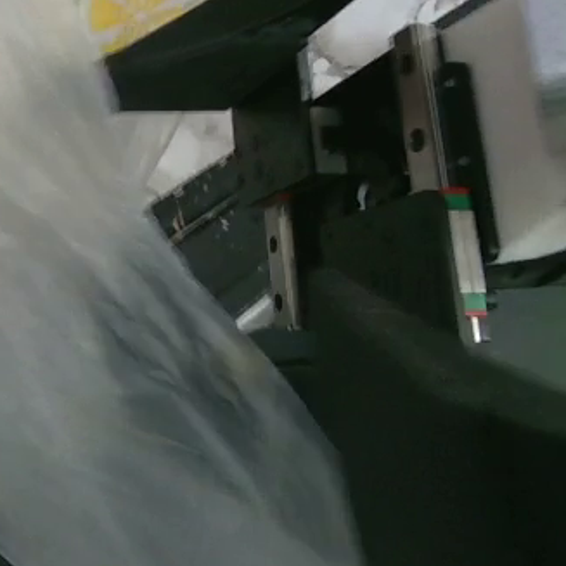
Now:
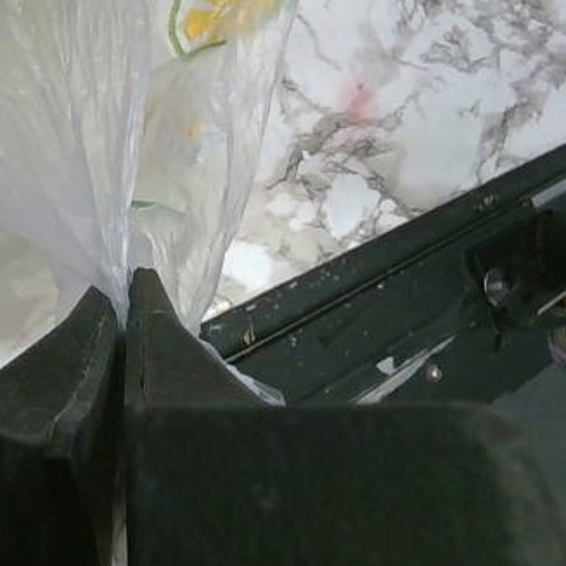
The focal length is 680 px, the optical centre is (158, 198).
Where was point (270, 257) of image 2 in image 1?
[198, 139]
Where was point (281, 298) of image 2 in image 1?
[210, 179]
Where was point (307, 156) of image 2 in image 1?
hidden
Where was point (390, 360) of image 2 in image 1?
hidden
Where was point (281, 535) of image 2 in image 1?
on the gripper
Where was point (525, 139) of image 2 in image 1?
out of view
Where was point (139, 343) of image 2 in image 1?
on the gripper
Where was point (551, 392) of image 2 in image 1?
hidden
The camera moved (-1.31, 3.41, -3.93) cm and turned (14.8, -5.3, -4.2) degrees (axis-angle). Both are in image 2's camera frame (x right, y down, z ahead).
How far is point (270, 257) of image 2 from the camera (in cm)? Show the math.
Same point in image 1: (198, 139)
Lens distortion: small
With the camera's turn undone = (198, 139) rotated by (-14.8, 5.3, 4.2) degrees = (261, 322)
Shift in y = 322 - 257 = 65 px
Pixels from centre = 322 - 198 = 124 px
Depth = (focal length × move down - pixels from centre × move ahead) / shift = (680 × 3.41 - 124 × (-3.93)) / 65 = (2318.8 - (-487.32)) / 65 = 2806.12 / 65 = 43.2 cm
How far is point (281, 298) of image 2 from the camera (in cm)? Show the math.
Same point in image 1: (210, 179)
Lens distortion: small
With the camera's turn undone = (210, 179) rotated by (-14.8, 5.3, 4.2) degrees = (271, 365)
Shift in y = 365 - 298 = 67 px
Pixels from centre = 365 - 198 = 167 px
Depth = (focal length × move down - pixels from centre × move ahead) / shift = (680 × 3.41 - 167 × (-3.93)) / 67 = (2318.8 - (-656.31)) / 67 = 2975.11 / 67 = 44.4 cm
